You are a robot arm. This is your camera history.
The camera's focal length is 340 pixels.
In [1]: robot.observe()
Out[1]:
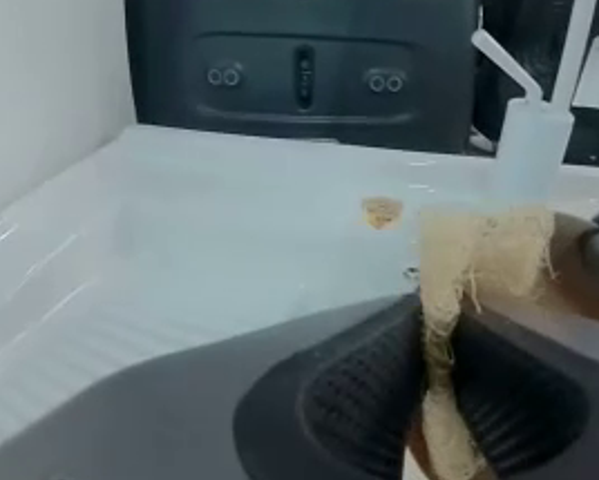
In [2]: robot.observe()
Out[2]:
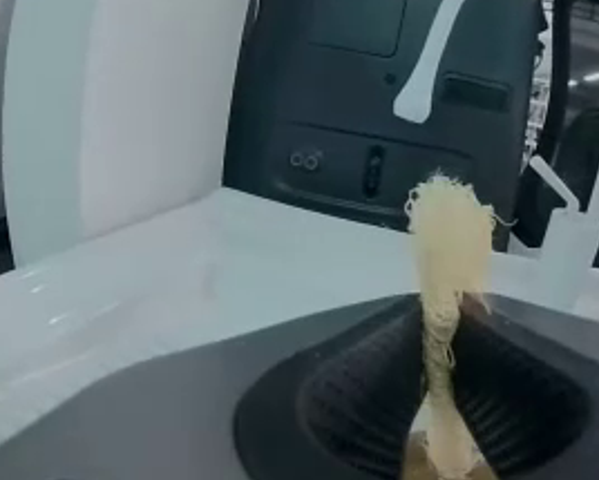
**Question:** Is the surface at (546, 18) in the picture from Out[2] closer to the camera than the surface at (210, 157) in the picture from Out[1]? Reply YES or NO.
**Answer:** NO

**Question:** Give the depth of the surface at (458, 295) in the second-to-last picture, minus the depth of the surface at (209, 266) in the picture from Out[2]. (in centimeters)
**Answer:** -31.1 centimeters

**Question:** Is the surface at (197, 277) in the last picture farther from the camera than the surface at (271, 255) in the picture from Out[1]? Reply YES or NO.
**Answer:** YES

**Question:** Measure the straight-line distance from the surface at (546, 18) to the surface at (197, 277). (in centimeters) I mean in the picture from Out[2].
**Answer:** approx. 76.2 centimeters

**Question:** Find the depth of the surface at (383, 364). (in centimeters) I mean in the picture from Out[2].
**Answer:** approx. 9.4 centimeters

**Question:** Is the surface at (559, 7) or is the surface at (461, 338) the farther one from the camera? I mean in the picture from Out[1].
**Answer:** the surface at (559, 7)

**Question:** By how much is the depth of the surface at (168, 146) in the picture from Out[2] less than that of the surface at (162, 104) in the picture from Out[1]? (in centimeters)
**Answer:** 8.6 centimeters

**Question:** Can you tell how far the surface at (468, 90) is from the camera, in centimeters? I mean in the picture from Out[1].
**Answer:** approx. 45.6 centimeters

